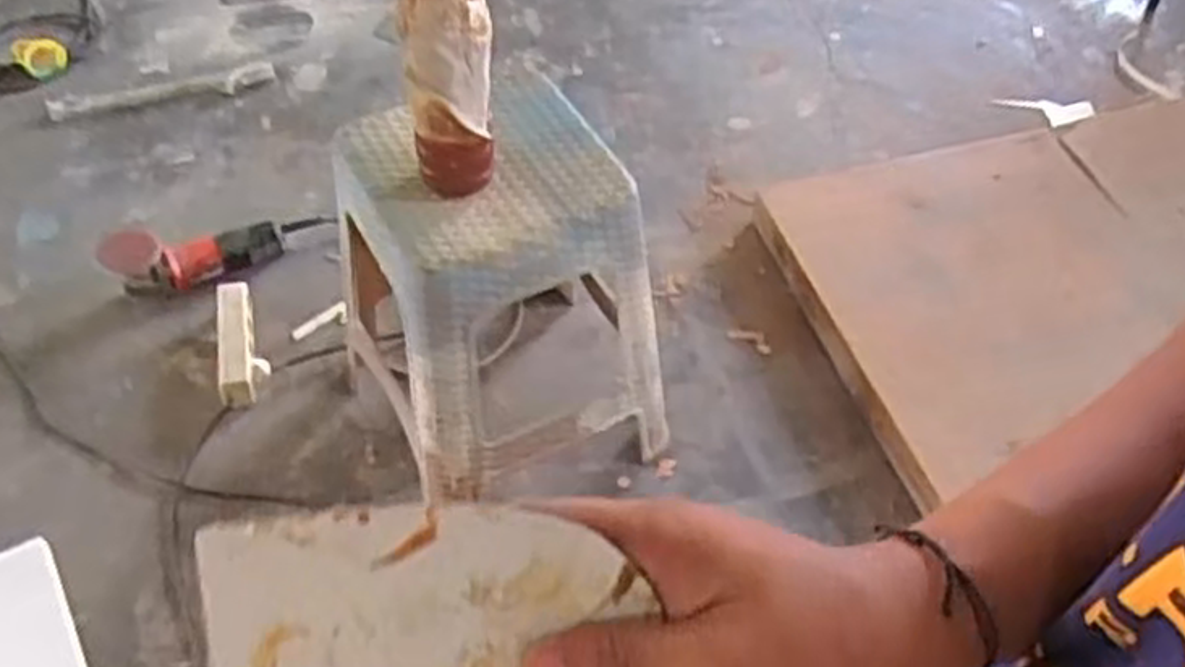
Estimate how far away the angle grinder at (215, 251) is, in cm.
178.6
